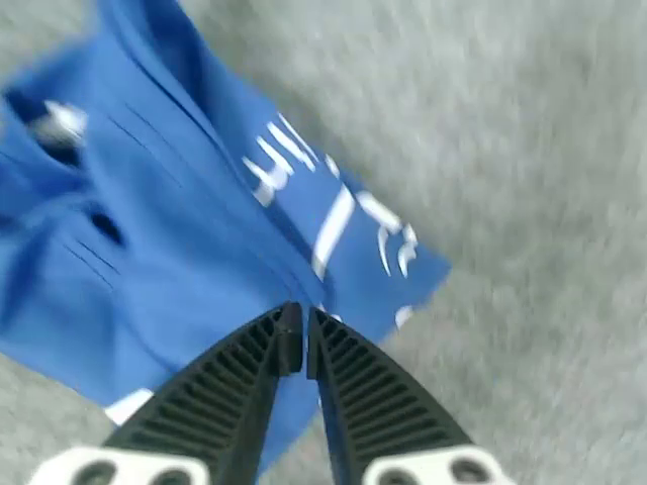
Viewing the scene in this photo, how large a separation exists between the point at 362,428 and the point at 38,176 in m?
0.14

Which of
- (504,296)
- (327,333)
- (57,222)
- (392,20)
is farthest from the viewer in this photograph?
(504,296)

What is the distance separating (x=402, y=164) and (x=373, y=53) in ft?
0.15

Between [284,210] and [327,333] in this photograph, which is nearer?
[327,333]

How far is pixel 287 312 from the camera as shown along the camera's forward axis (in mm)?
128

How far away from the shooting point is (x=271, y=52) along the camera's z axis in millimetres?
175

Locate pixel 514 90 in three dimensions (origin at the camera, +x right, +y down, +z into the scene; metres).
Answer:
(0.075, -0.063, 0.190)

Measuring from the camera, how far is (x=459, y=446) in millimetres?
80

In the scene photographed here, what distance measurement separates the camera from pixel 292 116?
0.18 metres

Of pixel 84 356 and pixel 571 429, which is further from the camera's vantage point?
pixel 571 429

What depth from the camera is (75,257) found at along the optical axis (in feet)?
0.53

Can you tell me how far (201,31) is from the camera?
0.561 ft

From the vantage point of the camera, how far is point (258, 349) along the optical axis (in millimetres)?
110

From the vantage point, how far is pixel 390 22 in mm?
179

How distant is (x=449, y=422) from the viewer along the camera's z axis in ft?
0.28

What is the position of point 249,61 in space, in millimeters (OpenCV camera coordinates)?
(-32, -70, 175)

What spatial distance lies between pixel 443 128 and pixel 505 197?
4.2cm

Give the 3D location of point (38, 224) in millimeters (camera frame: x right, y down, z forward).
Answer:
(-100, -6, 155)

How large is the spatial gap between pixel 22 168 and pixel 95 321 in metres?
0.06

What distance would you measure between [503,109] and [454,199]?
4.2 centimetres

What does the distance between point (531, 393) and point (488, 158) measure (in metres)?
0.12

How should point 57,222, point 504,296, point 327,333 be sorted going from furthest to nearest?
point 504,296 > point 57,222 > point 327,333

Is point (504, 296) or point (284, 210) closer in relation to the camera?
point (284, 210)
